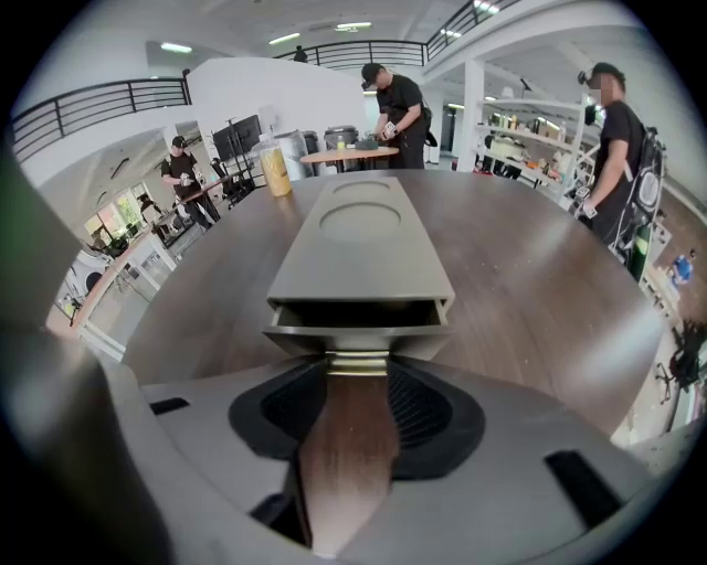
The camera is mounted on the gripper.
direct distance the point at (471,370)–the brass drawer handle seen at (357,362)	10.3 cm
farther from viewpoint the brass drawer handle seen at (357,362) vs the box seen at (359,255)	the box
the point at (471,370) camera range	11.5 cm
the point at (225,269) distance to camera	23.5 cm
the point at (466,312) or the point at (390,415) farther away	the point at (466,312)
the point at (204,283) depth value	21.8 cm
